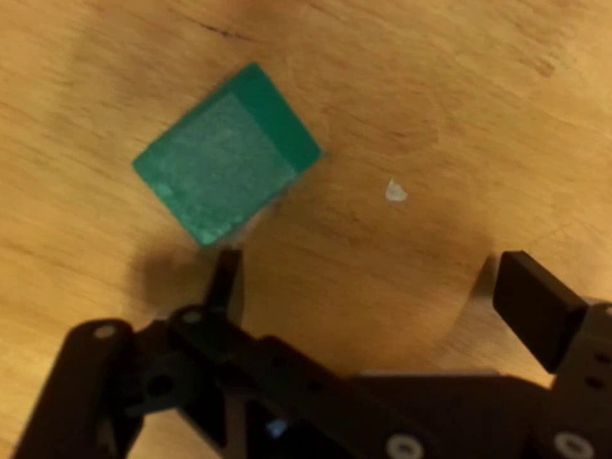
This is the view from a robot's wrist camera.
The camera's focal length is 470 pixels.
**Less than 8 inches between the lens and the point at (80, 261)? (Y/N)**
Y

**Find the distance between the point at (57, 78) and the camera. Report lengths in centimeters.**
Maybe 14.0 centimeters.

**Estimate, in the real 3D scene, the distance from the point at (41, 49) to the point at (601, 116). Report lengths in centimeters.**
Somewhere around 17.9 centimeters.

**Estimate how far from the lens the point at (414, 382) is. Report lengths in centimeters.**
9.5 centimeters, roughly.

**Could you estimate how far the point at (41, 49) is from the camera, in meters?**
Estimated at 0.138 meters.

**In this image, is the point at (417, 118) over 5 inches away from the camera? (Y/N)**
Y

